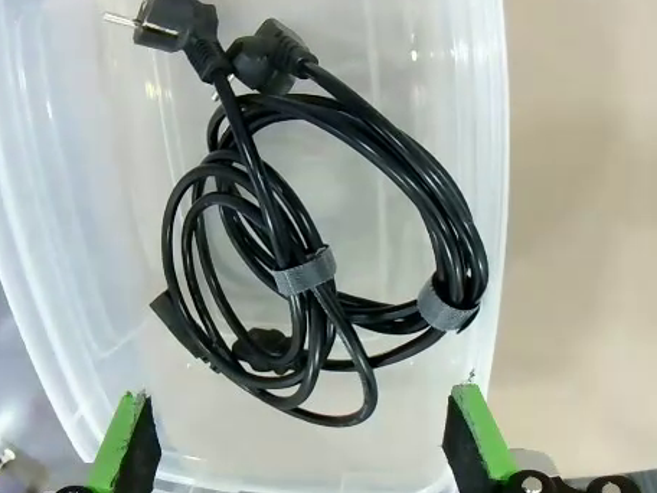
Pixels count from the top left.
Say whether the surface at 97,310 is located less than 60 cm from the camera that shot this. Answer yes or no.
Yes.
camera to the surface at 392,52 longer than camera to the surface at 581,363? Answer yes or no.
No.
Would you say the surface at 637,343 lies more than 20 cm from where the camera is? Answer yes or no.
Yes.
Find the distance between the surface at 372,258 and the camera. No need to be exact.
Looks like 30 cm.
